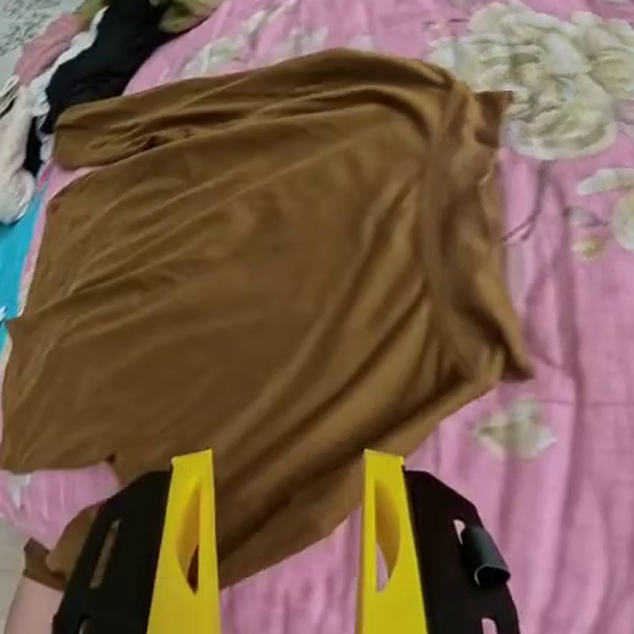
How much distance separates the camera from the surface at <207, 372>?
about 31.7 cm
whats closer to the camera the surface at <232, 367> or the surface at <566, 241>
the surface at <566, 241>
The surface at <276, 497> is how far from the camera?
about 25.3 cm
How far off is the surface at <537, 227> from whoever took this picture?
about 23.9 cm
